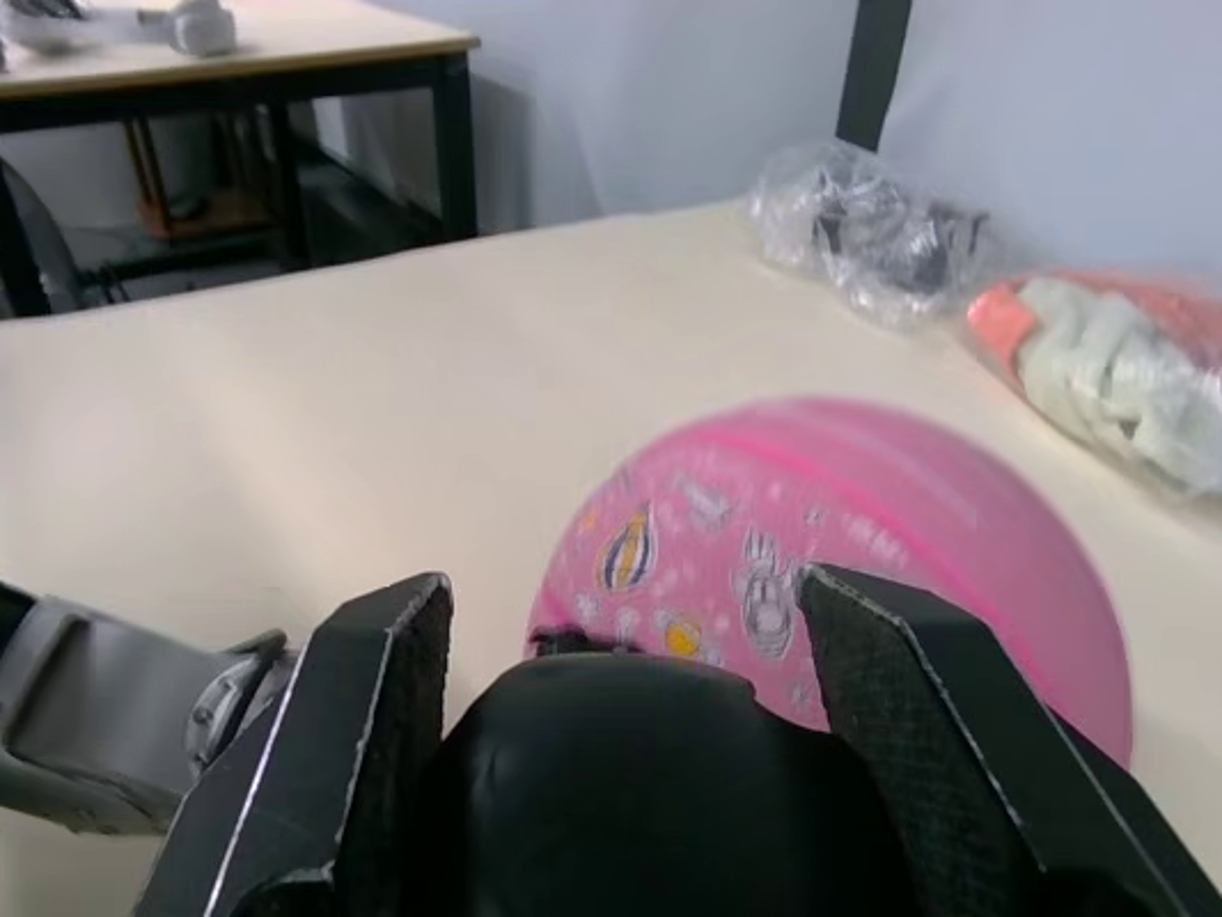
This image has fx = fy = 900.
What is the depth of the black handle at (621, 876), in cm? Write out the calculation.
Actual size ≈ 3.9 cm
Edges: (416, 876), (906, 876)
Size in the image = 906 - 416 = 490 px
Distance = focal length * actual size / size in the image = 900 * 3.9 / 490 = 7.2 cm
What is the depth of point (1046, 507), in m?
0.238
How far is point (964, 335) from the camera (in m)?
0.661
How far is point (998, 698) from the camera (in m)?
0.065
